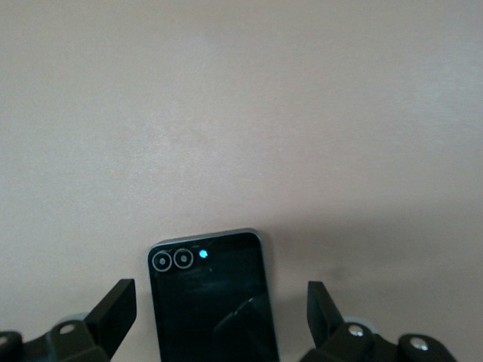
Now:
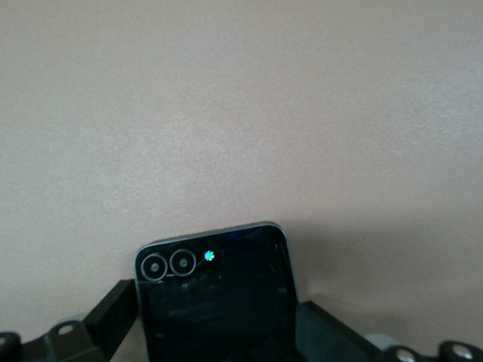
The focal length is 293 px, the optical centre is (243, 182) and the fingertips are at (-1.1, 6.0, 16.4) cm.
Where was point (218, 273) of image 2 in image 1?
[209, 267]
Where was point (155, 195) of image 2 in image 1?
[157, 198]
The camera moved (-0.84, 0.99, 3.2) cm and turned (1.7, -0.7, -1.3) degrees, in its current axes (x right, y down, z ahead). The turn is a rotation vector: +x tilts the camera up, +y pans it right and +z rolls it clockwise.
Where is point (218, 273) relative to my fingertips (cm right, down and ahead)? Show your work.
Match in image 1: (209, 267)
Lens distortion: small
Corrected for the turn = (209, 267) rotated by (-1.7, 0.7, 1.3) degrees = (210, 276)
Shift in x = 210 - 218 = -8 px, too small to triangulate
Depth ≈ 13.8 cm
Right of the camera = (x - centre x) × depth / focal length = (218 - 243) × 13.8 / 293 = -1.2 cm
Down from the camera = (y - centre y) × depth / focal length = (273 - 182) × 13.8 / 293 = 4.3 cm
From the fingertips = (right, down, depth) - fingertips = (-1.2, 4.3, 13.8) - (-1.1, 6.0, 16.4) = (-0.1, -1.7, -2.6) cm
Between the fingers? no
